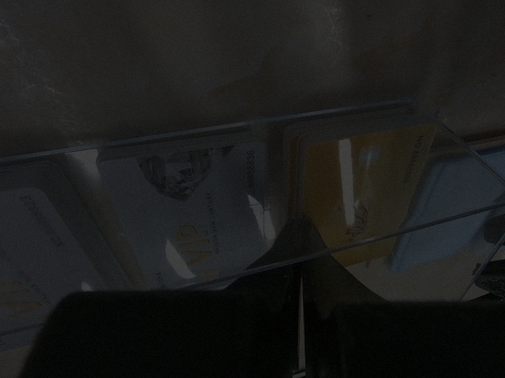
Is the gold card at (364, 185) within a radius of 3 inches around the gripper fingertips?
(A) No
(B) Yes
B
